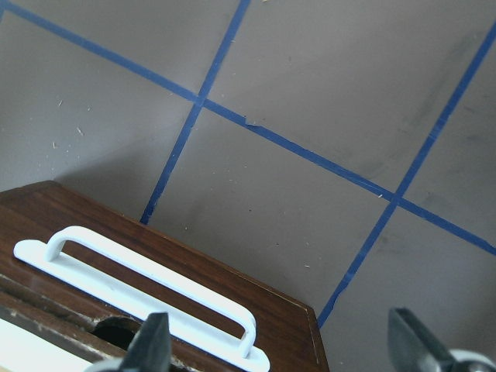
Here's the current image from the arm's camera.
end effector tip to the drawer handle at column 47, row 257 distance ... 7 inches
